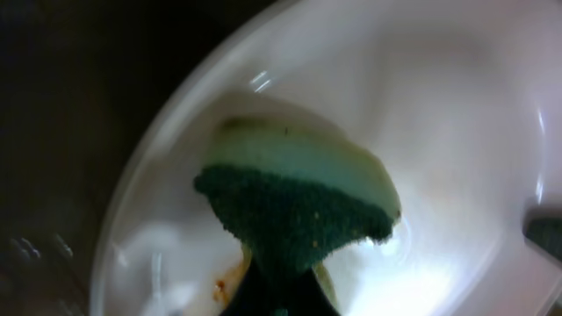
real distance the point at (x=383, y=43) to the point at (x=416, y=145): 4 centimeters
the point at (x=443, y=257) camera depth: 13 centimeters
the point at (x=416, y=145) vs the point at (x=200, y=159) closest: the point at (x=200, y=159)
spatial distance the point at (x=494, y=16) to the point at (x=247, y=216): 10 centimeters
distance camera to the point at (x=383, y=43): 9 centimeters
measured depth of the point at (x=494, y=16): 9 centimeters
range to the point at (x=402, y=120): 10 centimeters
